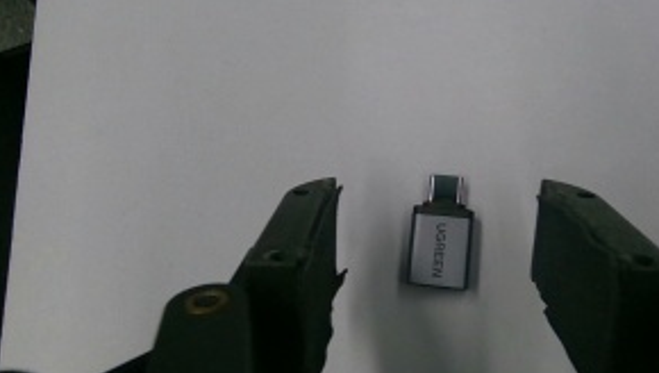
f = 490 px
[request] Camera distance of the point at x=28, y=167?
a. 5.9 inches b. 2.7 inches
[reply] a. 5.9 inches
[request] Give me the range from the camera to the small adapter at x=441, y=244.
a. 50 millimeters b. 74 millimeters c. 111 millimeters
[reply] c. 111 millimeters
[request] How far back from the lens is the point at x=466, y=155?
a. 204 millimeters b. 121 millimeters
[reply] b. 121 millimeters
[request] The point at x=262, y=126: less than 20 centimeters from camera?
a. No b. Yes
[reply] b. Yes
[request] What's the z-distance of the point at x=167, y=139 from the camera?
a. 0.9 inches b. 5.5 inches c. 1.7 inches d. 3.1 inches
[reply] b. 5.5 inches
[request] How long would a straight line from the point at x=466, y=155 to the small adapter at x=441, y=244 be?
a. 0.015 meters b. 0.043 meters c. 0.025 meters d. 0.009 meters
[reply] c. 0.025 meters
